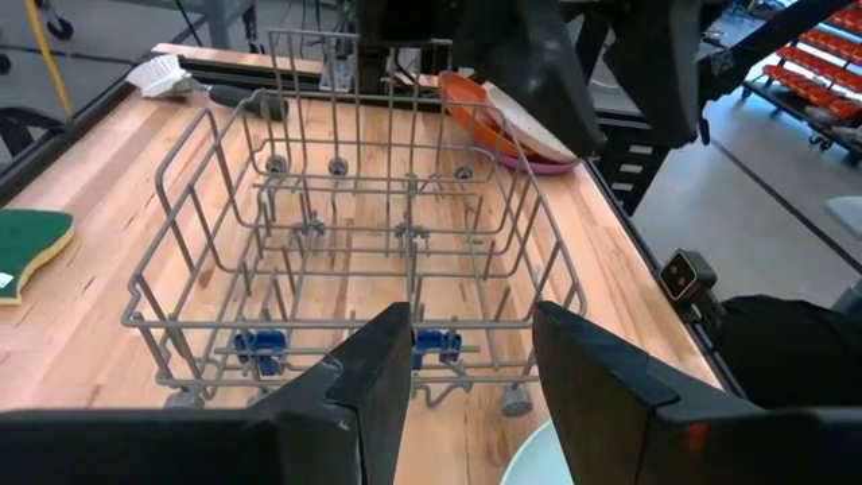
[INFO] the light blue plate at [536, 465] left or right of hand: right
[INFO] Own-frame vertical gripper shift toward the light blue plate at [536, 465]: down
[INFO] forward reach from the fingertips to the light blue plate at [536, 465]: 15.7 cm
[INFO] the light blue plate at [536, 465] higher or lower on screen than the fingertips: lower
